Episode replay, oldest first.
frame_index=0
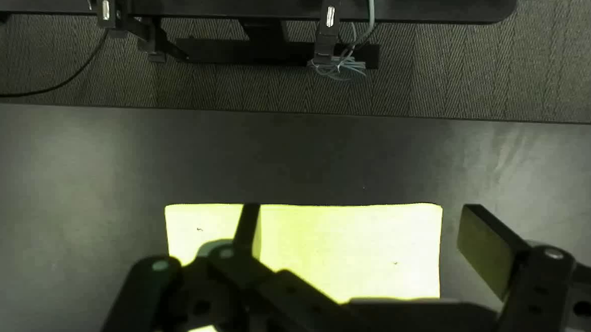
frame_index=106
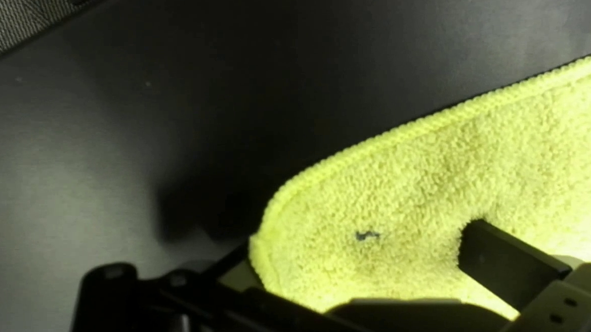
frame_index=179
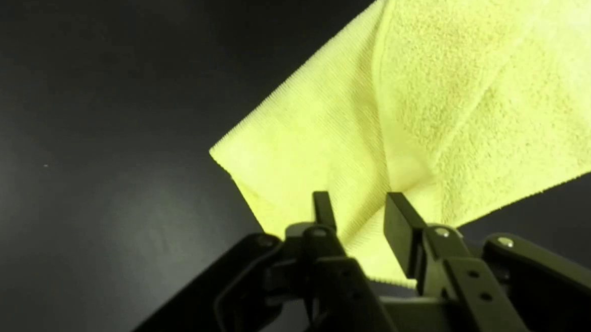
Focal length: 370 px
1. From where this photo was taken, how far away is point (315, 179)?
25.0 cm
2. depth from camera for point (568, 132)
22.9 cm
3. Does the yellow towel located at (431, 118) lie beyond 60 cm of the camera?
nope
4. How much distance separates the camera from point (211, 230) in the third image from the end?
50.4 cm
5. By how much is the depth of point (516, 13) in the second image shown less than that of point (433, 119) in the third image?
11.1 cm
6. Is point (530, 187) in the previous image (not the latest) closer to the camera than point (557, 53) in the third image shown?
yep
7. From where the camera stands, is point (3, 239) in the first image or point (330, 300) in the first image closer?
point (330, 300) in the first image
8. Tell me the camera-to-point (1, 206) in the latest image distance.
30.5 cm
